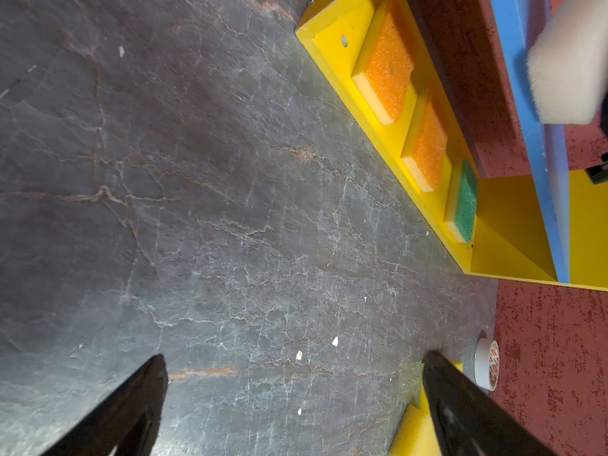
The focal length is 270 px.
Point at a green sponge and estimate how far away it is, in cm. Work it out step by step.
Location: (462, 196)
Opposite edges: (457, 240), (466, 160)
Span in pixels = sqrt((466 - 457)^2 + (240 - 160)^2) = 81 px
Actual span ≈ 12.7 cm
Depth = focal length * actual span / span in pixels = 270 * 12.7 / 81 = 42.3 cm
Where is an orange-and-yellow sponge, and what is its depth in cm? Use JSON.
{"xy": [384, 66], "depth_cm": 27.4}
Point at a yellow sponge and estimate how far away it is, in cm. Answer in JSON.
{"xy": [416, 436], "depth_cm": 32.5}
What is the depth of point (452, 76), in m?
0.514
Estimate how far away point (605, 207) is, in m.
0.426
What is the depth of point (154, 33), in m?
0.159
